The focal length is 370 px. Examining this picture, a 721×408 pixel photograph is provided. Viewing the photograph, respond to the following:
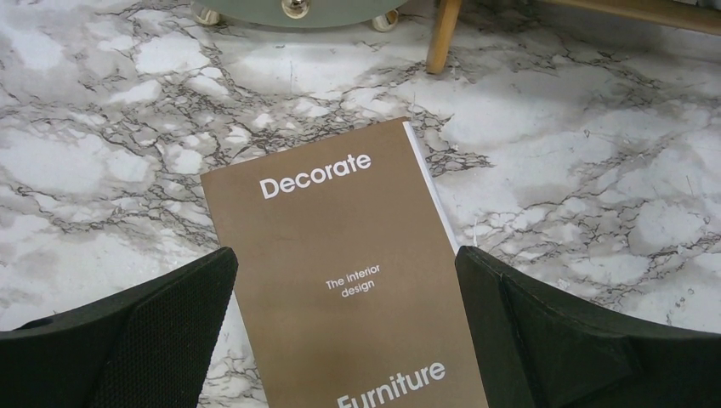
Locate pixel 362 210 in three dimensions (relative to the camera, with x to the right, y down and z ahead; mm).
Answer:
(-1, 1, 262)

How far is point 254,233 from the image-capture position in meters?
0.249

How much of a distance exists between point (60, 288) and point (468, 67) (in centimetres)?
37.8

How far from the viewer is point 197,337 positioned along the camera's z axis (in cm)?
11.4

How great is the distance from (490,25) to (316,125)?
0.659ft

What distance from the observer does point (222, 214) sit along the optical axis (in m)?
0.248

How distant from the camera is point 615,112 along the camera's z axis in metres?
0.354

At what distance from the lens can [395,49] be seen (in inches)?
13.33

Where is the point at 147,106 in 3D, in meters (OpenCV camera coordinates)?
(-0.177, -0.083, 0.299)

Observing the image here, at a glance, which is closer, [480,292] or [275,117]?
[480,292]

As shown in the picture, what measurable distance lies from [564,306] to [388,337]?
0.574ft

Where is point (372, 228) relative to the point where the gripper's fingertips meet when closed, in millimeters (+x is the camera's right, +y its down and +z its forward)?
(14, -5, 111)

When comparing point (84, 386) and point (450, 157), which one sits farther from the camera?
point (450, 157)

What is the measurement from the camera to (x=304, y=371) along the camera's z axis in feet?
0.771

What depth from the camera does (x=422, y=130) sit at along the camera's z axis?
32.5cm

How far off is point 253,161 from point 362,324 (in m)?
0.134

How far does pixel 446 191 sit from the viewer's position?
315 mm

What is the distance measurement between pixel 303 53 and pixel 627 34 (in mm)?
333

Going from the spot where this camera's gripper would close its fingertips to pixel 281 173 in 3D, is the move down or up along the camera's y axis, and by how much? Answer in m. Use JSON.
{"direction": "up", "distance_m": 0.043}

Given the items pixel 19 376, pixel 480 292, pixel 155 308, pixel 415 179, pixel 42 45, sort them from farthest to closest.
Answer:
pixel 42 45 → pixel 415 179 → pixel 480 292 → pixel 155 308 → pixel 19 376

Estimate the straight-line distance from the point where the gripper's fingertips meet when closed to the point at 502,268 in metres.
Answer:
0.061

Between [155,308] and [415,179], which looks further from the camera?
[415,179]

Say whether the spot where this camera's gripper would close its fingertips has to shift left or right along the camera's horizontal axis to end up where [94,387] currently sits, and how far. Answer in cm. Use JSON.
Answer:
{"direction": "left", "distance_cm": 4.5}

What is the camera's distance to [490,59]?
0.349 metres

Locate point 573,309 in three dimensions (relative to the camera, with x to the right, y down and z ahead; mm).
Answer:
(48, 23, 83)

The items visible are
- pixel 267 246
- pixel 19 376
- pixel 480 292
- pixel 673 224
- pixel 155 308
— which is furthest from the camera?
pixel 673 224

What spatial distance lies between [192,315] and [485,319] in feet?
0.299
